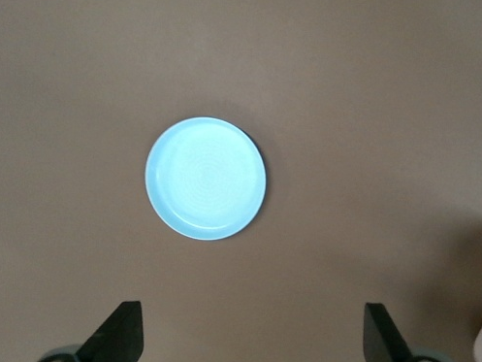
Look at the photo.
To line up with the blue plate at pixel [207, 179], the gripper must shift left.
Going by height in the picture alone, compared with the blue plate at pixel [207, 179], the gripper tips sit lower.
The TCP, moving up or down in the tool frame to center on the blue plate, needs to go 0.03 meters up.
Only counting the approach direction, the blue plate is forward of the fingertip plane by 0.42 meters.
